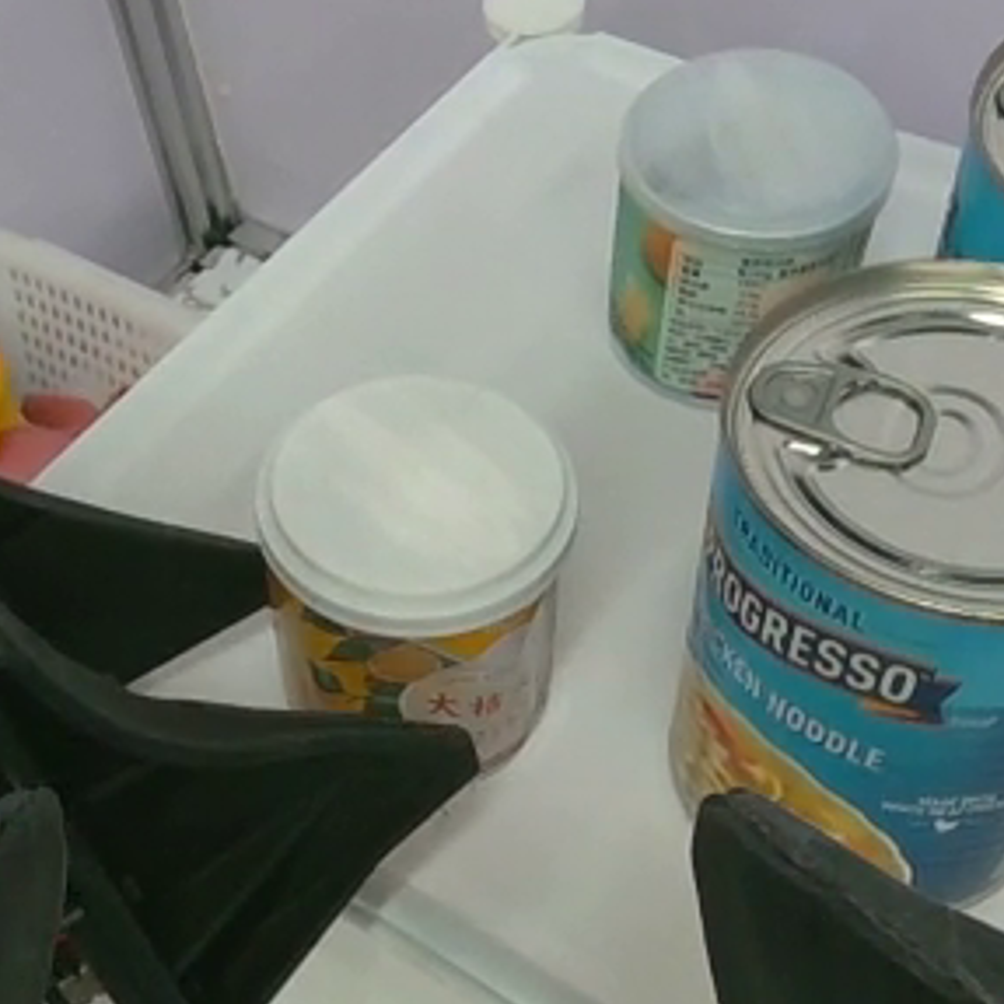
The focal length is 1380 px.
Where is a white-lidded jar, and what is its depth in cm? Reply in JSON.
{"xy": [418, 495], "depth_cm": 27.8}
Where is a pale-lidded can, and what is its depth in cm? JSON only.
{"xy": [977, 488], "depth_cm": 22.7}
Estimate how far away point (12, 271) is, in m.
0.78
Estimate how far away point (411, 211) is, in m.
0.43
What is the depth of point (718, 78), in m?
0.35
